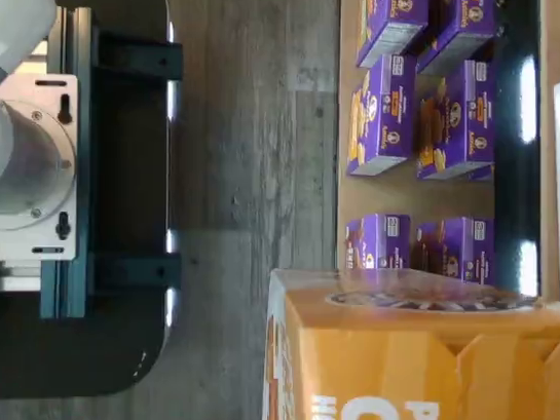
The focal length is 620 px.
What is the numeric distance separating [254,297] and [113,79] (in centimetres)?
47.2

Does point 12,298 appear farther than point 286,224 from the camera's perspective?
No

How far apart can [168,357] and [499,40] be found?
78.0 cm

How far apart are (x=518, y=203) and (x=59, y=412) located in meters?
0.85

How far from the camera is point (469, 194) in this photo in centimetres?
102.5

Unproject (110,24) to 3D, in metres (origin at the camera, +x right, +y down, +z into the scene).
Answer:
(-0.196, -0.215, 0.733)

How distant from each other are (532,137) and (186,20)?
826 millimetres

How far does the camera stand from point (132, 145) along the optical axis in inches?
28.49

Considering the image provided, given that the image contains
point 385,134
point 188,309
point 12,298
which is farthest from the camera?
point 188,309

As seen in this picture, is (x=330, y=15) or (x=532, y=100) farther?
(x=330, y=15)

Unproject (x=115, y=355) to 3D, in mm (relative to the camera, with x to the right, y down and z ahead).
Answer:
(-181, 161, 696)

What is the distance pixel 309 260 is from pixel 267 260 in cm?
7.3

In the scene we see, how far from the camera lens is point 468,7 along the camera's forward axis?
84.2cm

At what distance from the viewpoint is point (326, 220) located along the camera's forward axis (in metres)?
1.07

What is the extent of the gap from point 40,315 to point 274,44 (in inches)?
25.33

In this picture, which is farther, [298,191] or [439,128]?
[298,191]

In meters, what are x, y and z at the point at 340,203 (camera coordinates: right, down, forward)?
(0.099, -0.010, 1.003)

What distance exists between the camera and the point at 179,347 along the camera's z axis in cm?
103.0

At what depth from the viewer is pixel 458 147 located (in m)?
0.85

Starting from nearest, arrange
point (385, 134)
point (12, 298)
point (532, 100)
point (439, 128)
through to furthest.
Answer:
point (532, 100) < point (12, 298) < point (385, 134) < point (439, 128)

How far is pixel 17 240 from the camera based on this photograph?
2.066 feet

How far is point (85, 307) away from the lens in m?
0.65

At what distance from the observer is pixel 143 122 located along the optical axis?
72.7 cm
